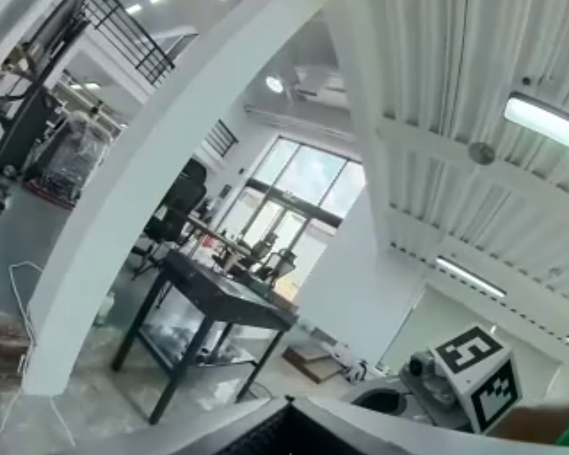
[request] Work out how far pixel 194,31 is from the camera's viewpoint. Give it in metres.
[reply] About 5.515 metres.
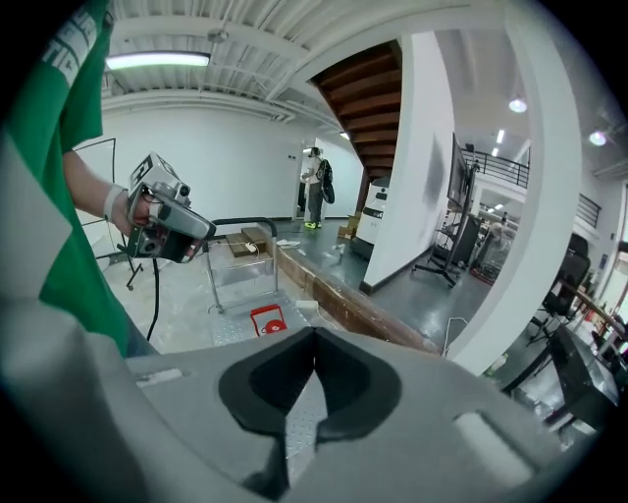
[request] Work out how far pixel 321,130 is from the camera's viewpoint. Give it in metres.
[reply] About 2.995 metres.
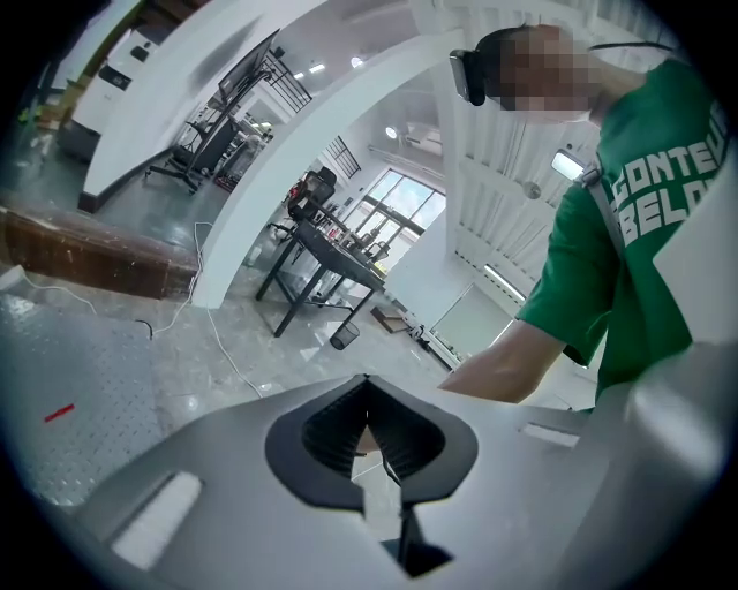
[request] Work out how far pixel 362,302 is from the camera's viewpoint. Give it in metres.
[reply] About 2.016 metres.
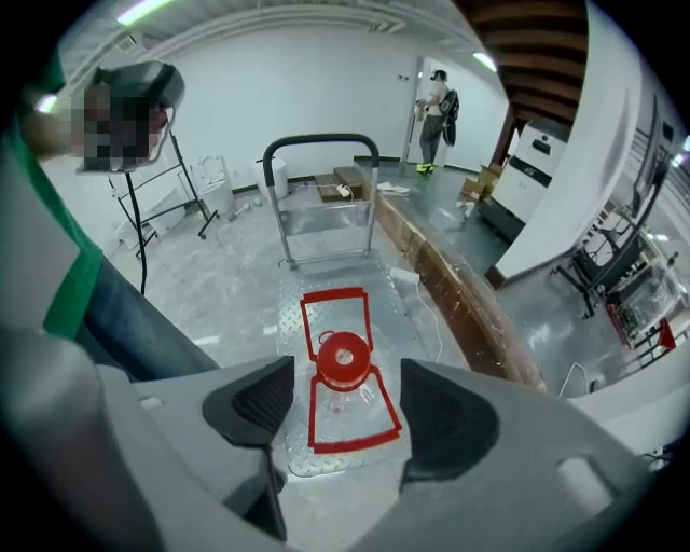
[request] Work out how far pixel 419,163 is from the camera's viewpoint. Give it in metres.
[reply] About 2.700 metres.
